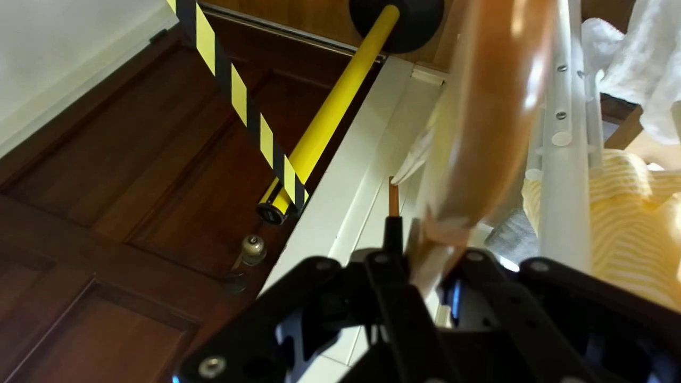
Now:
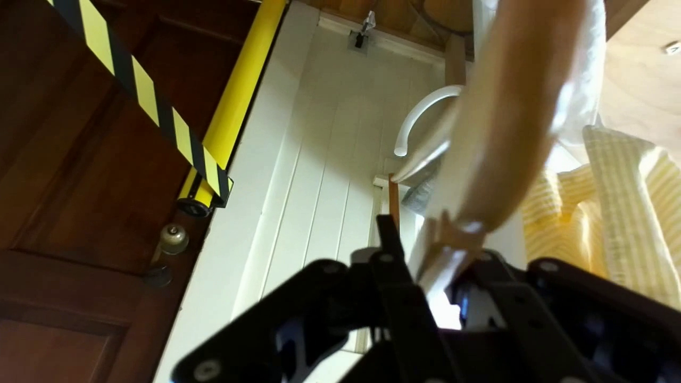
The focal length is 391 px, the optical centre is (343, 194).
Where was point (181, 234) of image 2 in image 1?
[259, 245]
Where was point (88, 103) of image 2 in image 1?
[205, 134]
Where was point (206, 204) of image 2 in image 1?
[282, 211]
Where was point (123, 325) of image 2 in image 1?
[197, 324]
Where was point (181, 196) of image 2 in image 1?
[261, 201]
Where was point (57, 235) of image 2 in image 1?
[160, 237]
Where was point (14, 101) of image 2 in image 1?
[152, 129]
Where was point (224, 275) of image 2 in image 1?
hidden
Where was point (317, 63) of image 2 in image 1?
[407, 108]
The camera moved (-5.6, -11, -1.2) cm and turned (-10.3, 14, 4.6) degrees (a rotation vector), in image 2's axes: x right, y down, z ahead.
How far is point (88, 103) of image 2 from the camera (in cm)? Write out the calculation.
In image 1: (205, 134)
Lens distortion: small
Without the rotation = (205, 134) rotated by (10.3, -14, -4.6) degrees = (66, 63)
Disparity in y = 63 - 103 = -40 px
Pixels from centre = 63 - 194 = -131 px
Depth = (focal length * move down - pixels from centre * move ahead) / disparity = (391 * (-11) - (-131) * (-1.2)) / (-40) = (-4301 - 157.2) / (-40) = -4458.2 / (-40) = 111.5 cm
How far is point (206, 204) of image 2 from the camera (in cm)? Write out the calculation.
In image 1: (282, 211)
Lens distortion: small
Without the rotation = (282, 211) rotated by (10.3, -14, -4.6) degrees = (176, 148)
Disparity in y = 148 - 204 = -56 px
Pixels from centre = 148 - 194 = -46 px
Depth = (focal length * move down - pixels from centre * move ahead) / disparity = (391 * (-11) - (-46) * (-1.2)) / (-56) = (-4301 - 55.2) / (-56) = -4356.2 / (-56) = 77.8 cm
